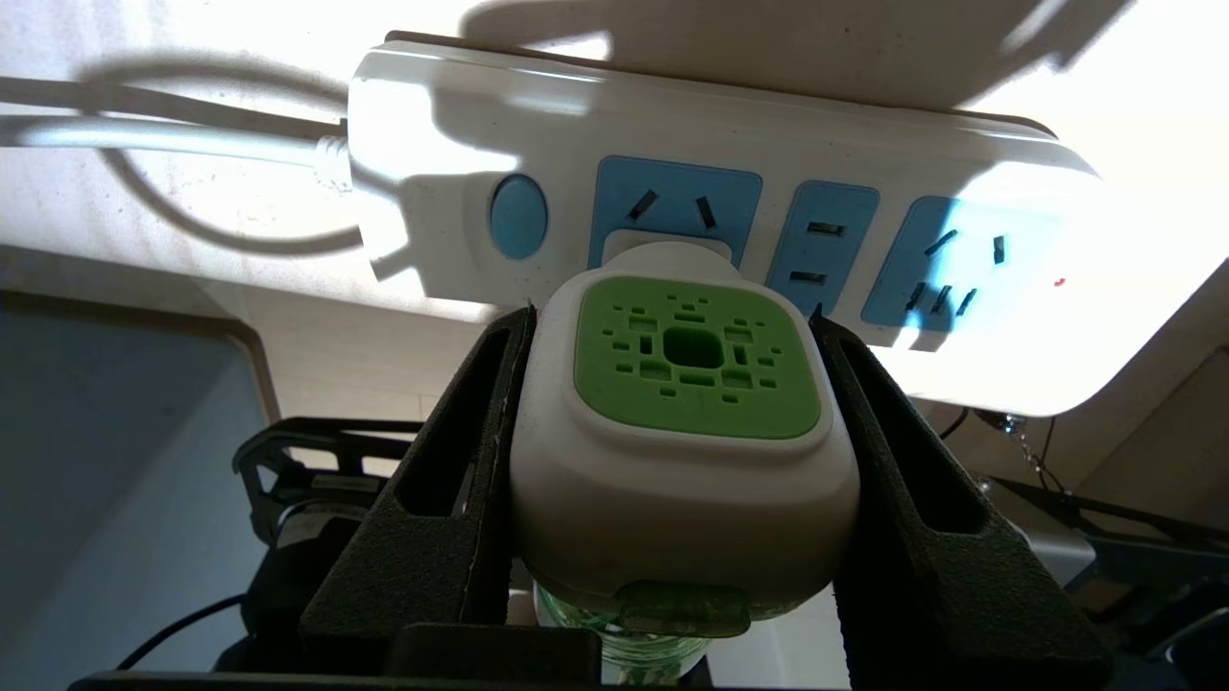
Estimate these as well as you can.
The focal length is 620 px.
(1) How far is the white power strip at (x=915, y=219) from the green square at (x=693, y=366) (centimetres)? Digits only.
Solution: 8
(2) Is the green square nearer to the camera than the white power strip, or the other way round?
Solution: green square
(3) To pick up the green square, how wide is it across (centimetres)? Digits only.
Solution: 3
